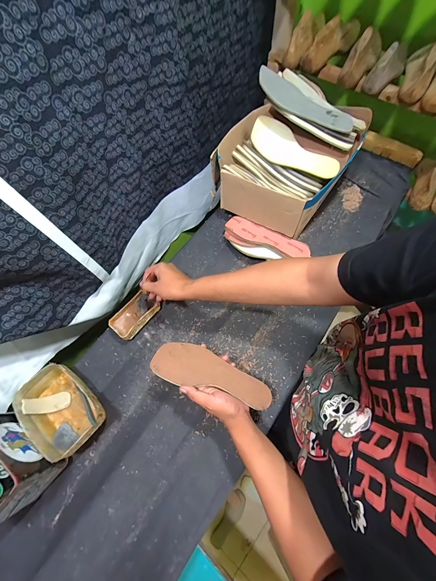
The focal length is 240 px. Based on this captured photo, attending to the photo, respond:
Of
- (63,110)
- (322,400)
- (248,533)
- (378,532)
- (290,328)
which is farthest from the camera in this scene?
(248,533)

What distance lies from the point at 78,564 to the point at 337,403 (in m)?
0.581

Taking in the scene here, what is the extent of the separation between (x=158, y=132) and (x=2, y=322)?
2.035ft

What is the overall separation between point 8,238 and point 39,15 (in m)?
0.357

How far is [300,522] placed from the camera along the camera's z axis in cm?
34.0

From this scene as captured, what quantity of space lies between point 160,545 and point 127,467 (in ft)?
0.495

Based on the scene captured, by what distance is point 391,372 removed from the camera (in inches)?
9.05

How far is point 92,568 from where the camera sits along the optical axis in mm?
459

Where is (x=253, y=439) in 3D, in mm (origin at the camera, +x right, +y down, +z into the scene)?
(61, 259, 422)

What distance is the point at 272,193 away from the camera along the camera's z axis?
0.583 metres

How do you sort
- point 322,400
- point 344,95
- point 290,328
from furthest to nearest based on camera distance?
point 344,95 > point 290,328 > point 322,400

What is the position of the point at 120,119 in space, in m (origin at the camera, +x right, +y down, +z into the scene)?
(-0.228, -0.400, 0.565)

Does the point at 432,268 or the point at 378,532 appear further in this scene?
the point at 432,268

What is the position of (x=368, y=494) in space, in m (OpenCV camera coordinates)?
(0.131, 0.177, 0.209)

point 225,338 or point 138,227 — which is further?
point 138,227

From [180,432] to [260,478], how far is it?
0.221 metres

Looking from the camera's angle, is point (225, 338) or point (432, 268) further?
point (225, 338)

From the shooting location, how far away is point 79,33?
42.4 cm

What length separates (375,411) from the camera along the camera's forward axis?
0.256 metres

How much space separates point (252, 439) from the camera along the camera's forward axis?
0.422 meters

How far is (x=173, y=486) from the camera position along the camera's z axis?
510 millimetres

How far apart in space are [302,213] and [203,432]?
579 millimetres

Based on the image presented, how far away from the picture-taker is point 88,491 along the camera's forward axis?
0.515 metres
